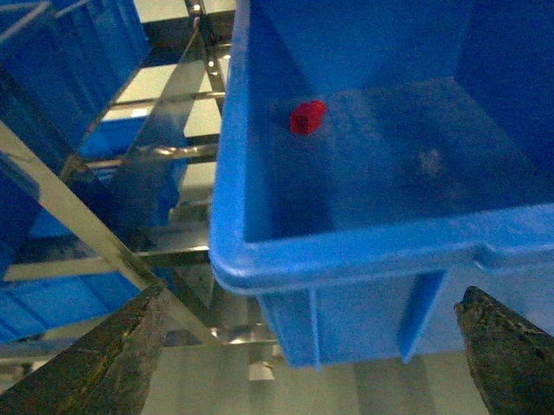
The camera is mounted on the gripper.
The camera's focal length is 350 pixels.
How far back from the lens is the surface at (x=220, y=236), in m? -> around 0.166 m
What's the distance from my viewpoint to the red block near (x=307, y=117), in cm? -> around 50.7 cm
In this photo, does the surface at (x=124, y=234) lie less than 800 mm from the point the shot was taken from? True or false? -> true
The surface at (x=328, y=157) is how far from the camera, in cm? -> around 48.8 cm
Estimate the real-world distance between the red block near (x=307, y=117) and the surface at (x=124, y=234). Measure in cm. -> around 29.6 cm
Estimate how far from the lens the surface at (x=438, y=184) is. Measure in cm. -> around 43.2 cm
